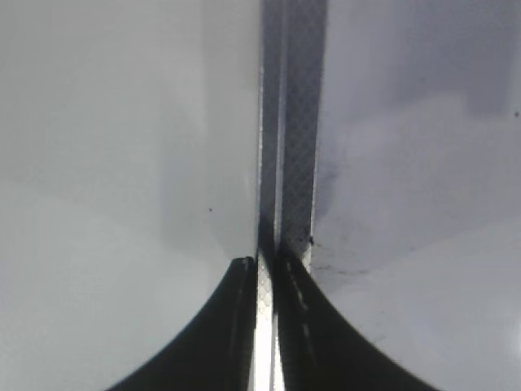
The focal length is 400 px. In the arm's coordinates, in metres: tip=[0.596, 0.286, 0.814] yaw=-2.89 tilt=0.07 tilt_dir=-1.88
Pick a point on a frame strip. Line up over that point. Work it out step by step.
Frame strip: at (264, 264)
Going straight down, the gripper lands at: (267, 280)
Gap right in the picture ≈ -0.001 m
Gap up in the picture ≈ 0.004 m
Picture right, in the arm's axes = (cos(yaw), sin(yaw)) = (cos(-2.89), sin(-2.89)) = (-0.969, -0.249)
Picture up, in the arm's axes = (-sin(yaw), cos(yaw)) = (0.249, -0.969)
Move = gap right * picture right + gap up * picture up = -0.001 * (-0.969, -0.249) + 0.004 * (0.249, -0.969) = (0.002, -0.004) m
New position = tip + move = (0.596, 0.286) + (0.002, -0.004) = (0.598, 0.282) m
Distance to move = sqrt(0.002^2 + (-0.004)^2) = 0.004 m
Lined up already (within 0.02 m)? 0.004 < 0.02, so yes
